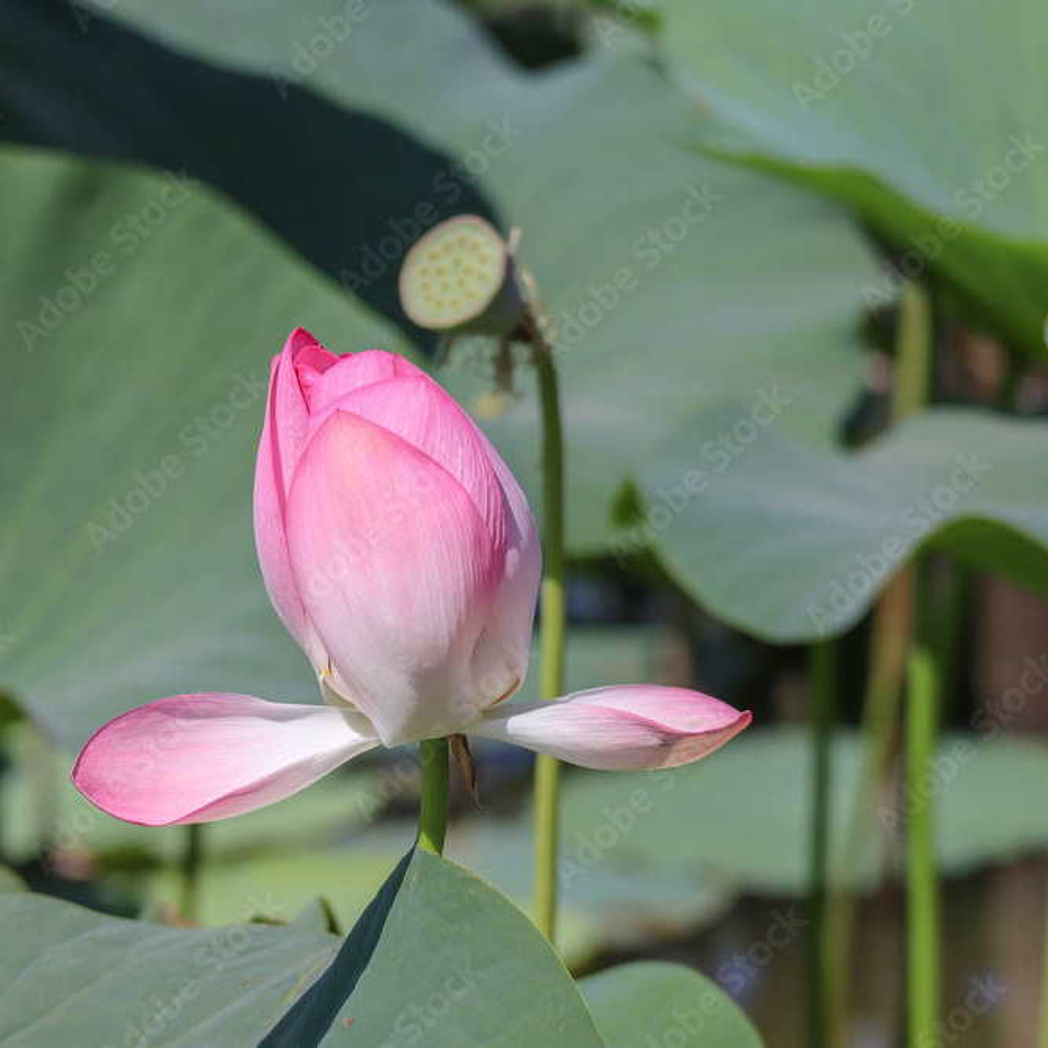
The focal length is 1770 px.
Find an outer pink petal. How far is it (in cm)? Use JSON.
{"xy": [392, 577], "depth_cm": 46.5}
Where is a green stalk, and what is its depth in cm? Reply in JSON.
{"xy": [552, 646], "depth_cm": 60.7}
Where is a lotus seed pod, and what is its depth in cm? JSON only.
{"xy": [462, 280], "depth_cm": 59.5}
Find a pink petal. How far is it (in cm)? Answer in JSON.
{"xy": [277, 491], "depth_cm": 48.9}
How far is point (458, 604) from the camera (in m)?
0.470
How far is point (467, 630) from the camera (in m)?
0.472
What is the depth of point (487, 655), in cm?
48.3
